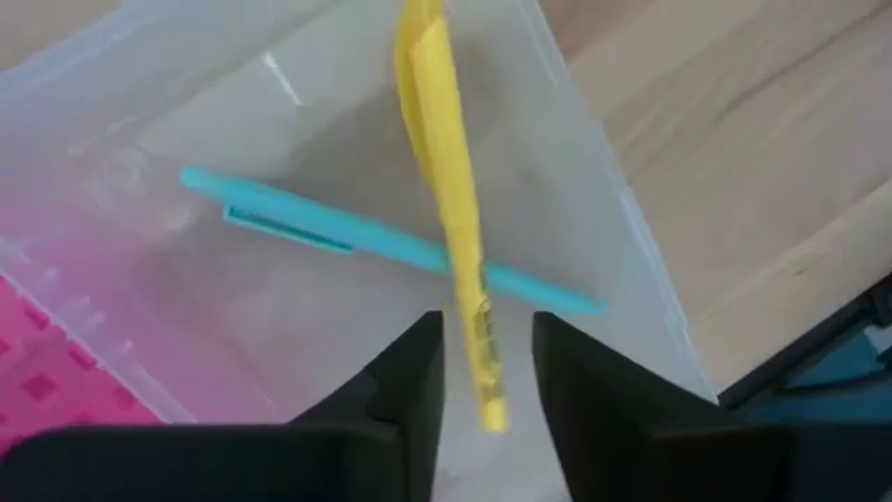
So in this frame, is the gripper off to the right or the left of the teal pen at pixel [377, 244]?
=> right
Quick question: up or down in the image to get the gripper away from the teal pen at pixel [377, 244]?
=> down
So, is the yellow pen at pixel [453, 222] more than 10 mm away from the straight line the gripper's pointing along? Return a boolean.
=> true
